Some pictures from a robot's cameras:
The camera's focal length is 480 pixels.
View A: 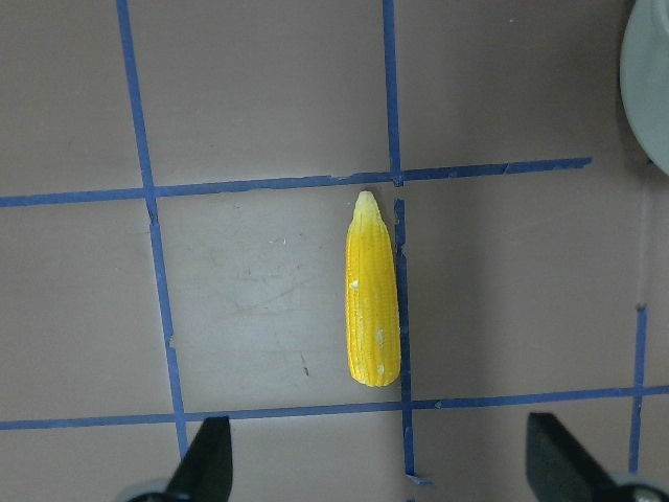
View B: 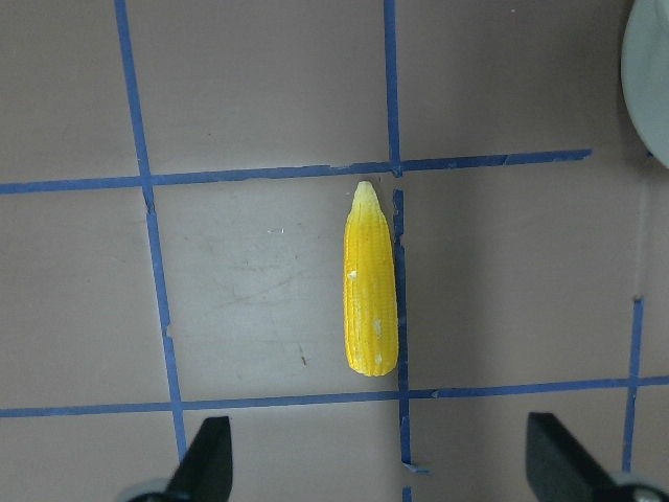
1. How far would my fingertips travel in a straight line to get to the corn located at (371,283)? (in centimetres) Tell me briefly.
Looks like 28 cm.
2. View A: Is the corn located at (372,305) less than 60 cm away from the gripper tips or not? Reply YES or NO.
YES
